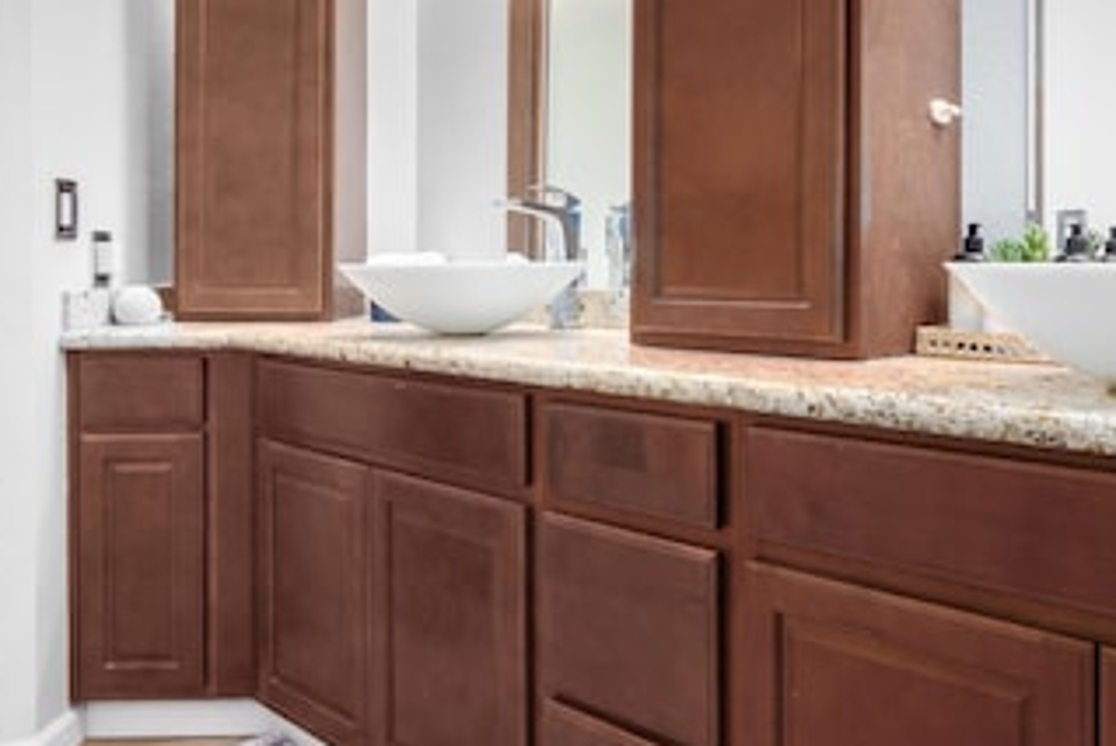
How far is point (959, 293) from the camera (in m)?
1.76
